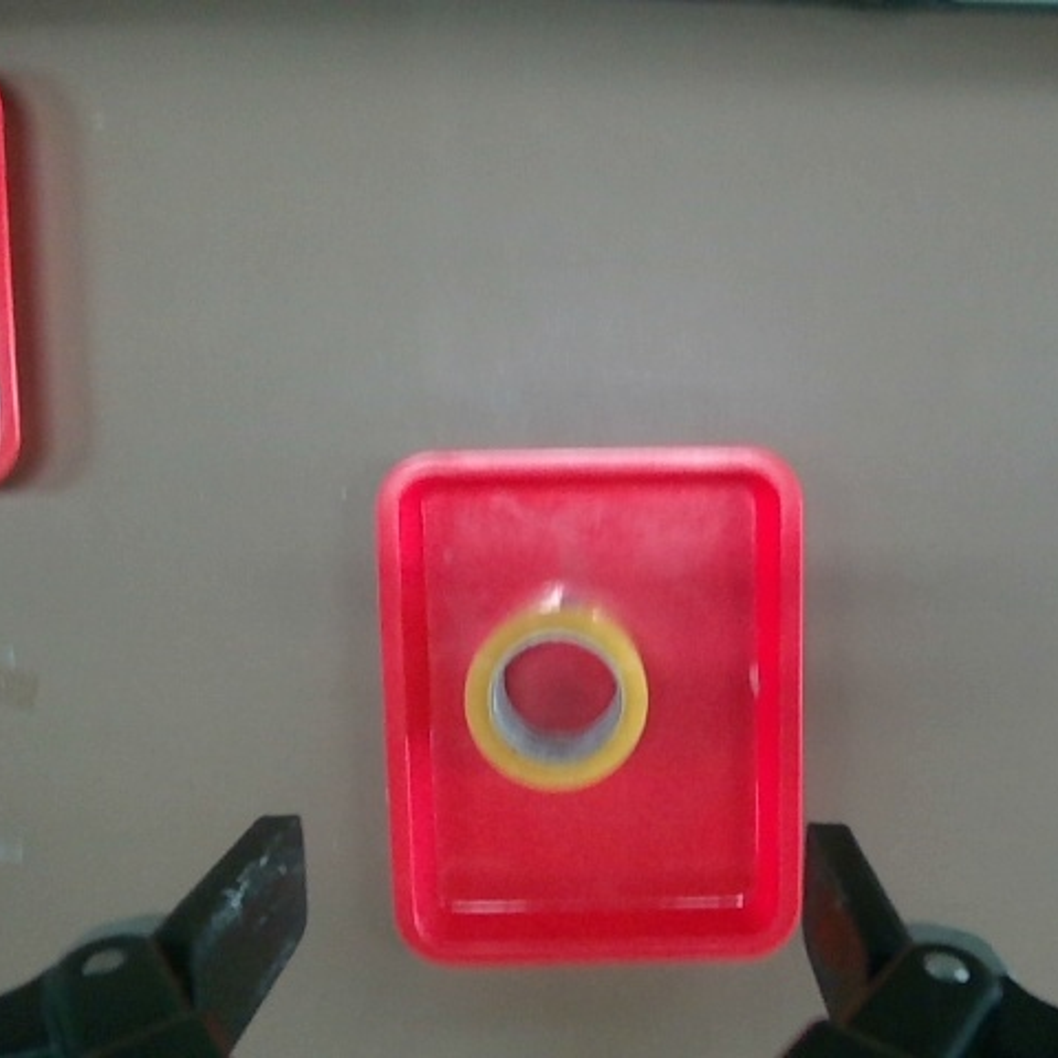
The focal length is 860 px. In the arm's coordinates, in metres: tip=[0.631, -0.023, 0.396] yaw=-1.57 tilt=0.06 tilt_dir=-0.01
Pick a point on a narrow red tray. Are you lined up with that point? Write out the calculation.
Narrow red tray: at (653, 563)
Spot straight below the gripper: (596, 590)
Gap right in the picture ≈ 0.038 m
Gap up in the picture ≈ 0.017 m
Picture right, in the arm's axes = (cos(yaw), sin(yaw)) = (cos(-1.57), sin(-1.57)) = (0.001, -1.000)
Picture up, in the arm's axes = (-sin(yaw), cos(yaw)) = (1.000, 0.001)
Move = gap right × picture right + gap up × picture up = 0.038 × (0.001, -1.000) + 0.017 × (1.000, 0.001) = (0.017, -0.038) m
Target = tip + move = (0.631, -0.023) + (0.017, -0.038) = (0.648, -0.061) m
Length of the move = √(0.017² + (-0.038)²) = 0.042 m
Lined up (within 0.02 m)? 0.042 ≥ 0.02, so no
